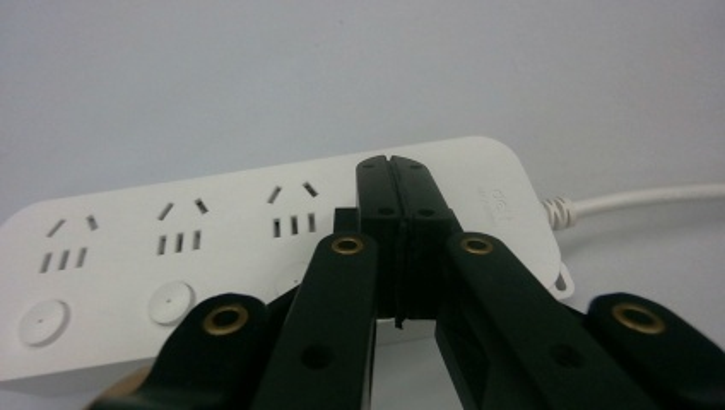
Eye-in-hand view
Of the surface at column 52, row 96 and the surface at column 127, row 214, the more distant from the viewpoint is the surface at column 52, row 96.
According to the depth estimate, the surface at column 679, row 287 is fifteen centimetres from the camera.
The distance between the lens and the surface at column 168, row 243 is thirteen centimetres.
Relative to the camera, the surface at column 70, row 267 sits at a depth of thirteen centimetres.
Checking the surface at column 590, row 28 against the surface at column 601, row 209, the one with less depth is the surface at column 601, row 209.
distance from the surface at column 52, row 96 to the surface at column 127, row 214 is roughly sixteen centimetres
